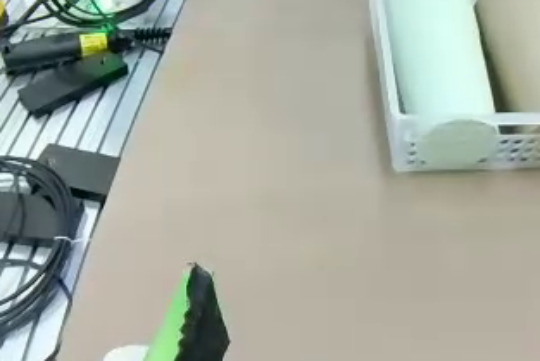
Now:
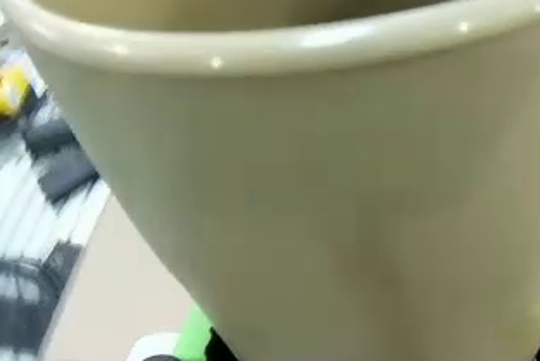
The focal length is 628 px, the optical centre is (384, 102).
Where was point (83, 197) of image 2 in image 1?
[68, 114]
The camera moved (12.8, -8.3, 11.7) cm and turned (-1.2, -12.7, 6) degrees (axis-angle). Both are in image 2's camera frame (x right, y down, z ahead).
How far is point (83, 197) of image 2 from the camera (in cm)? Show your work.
Same point in image 1: (68, 114)
Lens distortion: too large to triangulate
Depth ≈ 69.2 cm
